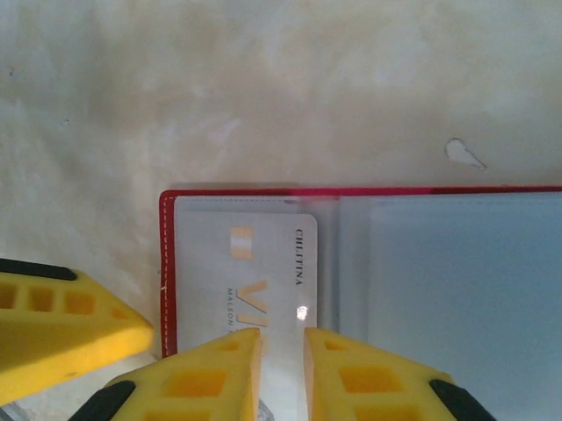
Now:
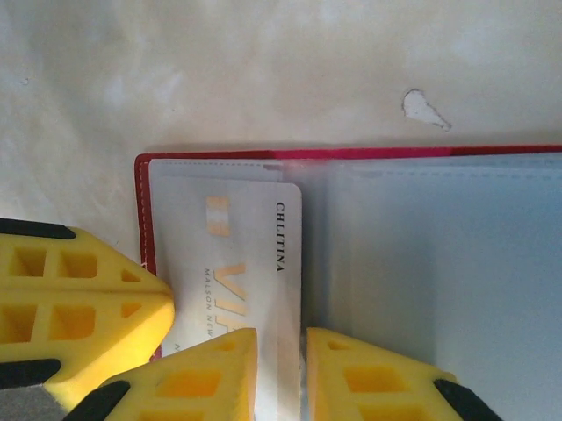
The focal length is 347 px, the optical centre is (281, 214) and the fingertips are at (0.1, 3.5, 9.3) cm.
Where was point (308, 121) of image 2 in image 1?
[359, 162]
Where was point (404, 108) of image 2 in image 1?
[447, 152]
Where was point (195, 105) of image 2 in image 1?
[251, 147]
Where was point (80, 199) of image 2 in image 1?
[117, 231]
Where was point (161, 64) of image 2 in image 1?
[218, 112]
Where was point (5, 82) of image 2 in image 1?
[40, 122]
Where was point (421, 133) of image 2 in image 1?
[460, 172]
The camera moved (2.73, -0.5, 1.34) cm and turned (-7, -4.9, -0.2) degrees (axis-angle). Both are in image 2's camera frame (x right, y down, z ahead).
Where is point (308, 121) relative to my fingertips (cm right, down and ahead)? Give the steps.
Same point in image 1: (359, 162)
Lens distortion: small
With the camera's turn undone = (359, 162) rotated by (7, 4.9, 0.2) degrees = (394, 116)
Disparity in x = 394 - 308 = 86 px
Pixels from centre = 394 - 281 = 113 px
Depth = (focal length * move right - pixels from centre * move ahead) / disparity = (347 * 2.73 - 113 * 1.34) / 86 = (947.31 - 151.42) / 86 = 795.89 / 86 = 9.3 cm
Right of the camera = (x - centre x) * depth / focal length = (308 - 281) * 9.3 / 347 = 0.7 cm
Down from the camera = (y - centre y) * depth / focal length = (121 - 214) * 9.3 / 347 = -2.5 cm
Offset = (right, down, depth) - fingertips = (0.7, -2.5, 9.3) - (0.1, 3.5, 9.3) = (0.6, -6.0, 0.0) cm
If I closed now, would that point be between the fingertips? no
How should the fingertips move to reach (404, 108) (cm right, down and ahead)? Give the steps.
Same point in image 1: (447, 152)
Lens distortion: small
With the camera's turn undone = (447, 152) rotated by (7, 4.9, 0.2) degrees = (491, 104)
Disparity in x = 491 - 404 = 87 px
Pixels from centre = 491 - 281 = 210 px
Depth = (focal length * move right - pixels from centre * move ahead) / disparity = (347 * 2.73 - 210 * 1.34) / 87 = (947.31 - 281.4) / 87 = 665.91 / 87 = 7.7 cm
Right of the camera = (x - centre x) * depth / focal length = (404 - 281) * 7.7 / 347 = 2.7 cm
Down from the camera = (y - centre y) * depth / focal length = (108 - 214) * 7.7 / 347 = -2.4 cm
Offset = (right, down, depth) - fingertips = (2.7, -2.4, 7.7) - (0.1, 3.5, 9.3) = (2.6, -5.9, -1.6) cm
If I closed now, would that point be between the fingertips? no
